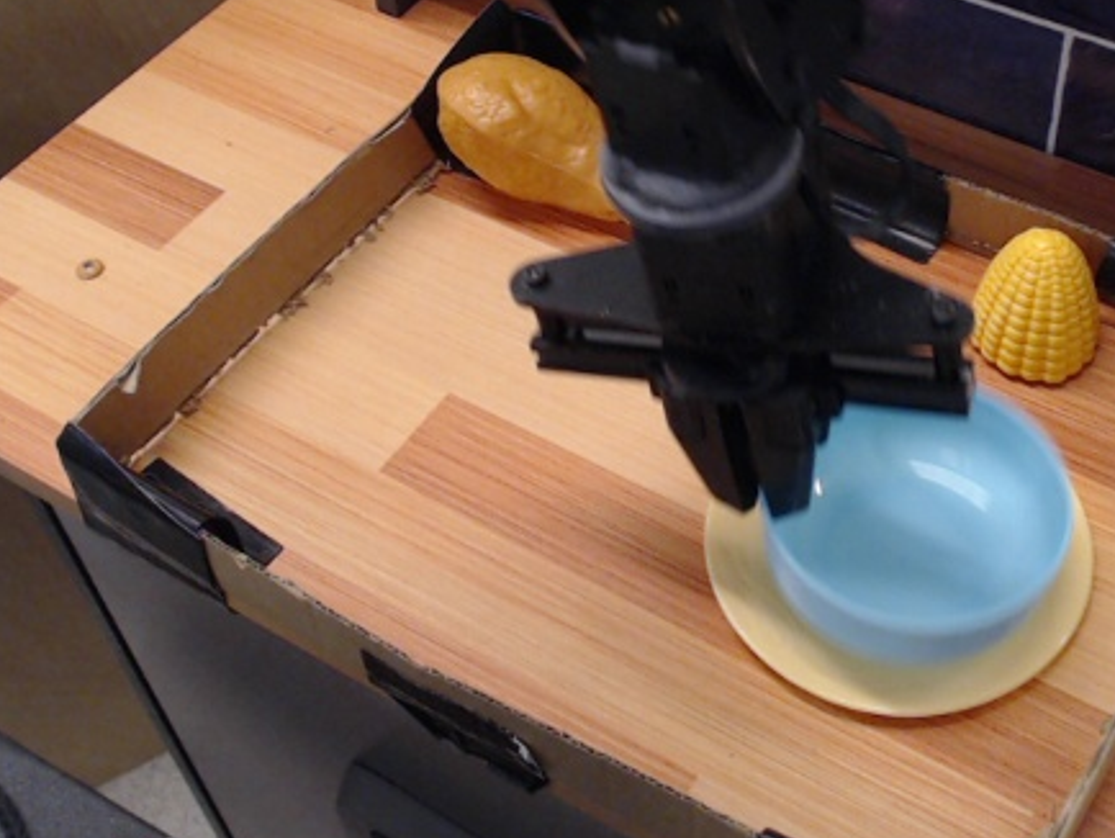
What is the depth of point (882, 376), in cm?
34.2
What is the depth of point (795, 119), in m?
0.29
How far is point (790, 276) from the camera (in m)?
0.33
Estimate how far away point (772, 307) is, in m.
0.32
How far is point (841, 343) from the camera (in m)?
0.33
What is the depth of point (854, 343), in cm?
32.6
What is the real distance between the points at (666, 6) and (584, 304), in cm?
8.5
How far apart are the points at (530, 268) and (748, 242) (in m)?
0.07
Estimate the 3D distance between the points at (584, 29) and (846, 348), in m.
0.09
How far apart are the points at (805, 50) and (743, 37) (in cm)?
2.5
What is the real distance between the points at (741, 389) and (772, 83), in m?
0.10
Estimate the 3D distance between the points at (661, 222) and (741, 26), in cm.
5.0
